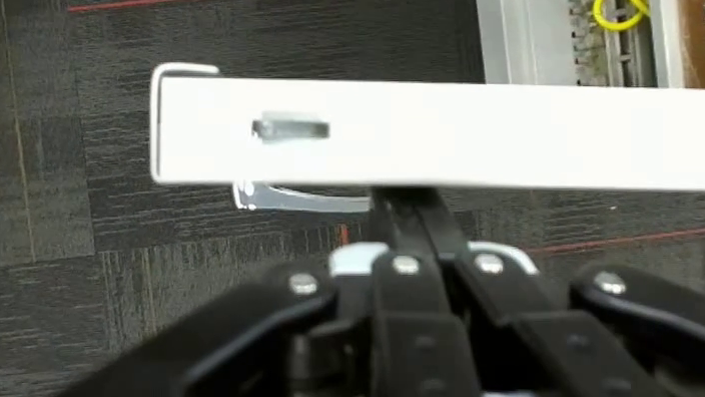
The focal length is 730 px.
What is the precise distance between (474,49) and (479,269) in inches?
47.71

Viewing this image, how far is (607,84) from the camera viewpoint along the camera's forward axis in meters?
1.11

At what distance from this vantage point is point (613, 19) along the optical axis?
106.2 centimetres

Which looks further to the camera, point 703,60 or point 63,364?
point 63,364

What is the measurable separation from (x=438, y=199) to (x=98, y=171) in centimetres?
113.2

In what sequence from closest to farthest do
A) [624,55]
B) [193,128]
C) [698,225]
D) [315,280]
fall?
[315,280] < [193,128] < [624,55] < [698,225]

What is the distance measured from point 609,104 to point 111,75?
3.713ft

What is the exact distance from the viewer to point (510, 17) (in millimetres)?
1174

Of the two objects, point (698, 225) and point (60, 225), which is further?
point (698, 225)

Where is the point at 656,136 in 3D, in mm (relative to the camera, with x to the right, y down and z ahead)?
(66, -14, 170)

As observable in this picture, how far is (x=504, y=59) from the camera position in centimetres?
120.7

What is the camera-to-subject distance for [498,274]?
0.13m

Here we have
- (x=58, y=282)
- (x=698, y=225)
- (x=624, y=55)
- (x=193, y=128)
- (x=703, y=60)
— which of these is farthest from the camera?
(x=698, y=225)

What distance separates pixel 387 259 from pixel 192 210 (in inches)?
45.12

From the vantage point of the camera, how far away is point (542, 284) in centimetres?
12.9

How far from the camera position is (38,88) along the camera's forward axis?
1.16 meters

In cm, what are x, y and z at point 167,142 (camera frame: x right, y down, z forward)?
(-3.8, -1.1, 14.7)

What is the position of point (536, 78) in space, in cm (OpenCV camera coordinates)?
(28.6, -19.0, 118.9)

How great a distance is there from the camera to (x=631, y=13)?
102.8 centimetres

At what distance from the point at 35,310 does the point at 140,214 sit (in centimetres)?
24.0

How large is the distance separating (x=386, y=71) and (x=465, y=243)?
3.792ft

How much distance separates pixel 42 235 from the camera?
119.5 cm

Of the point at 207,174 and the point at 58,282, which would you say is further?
the point at 58,282
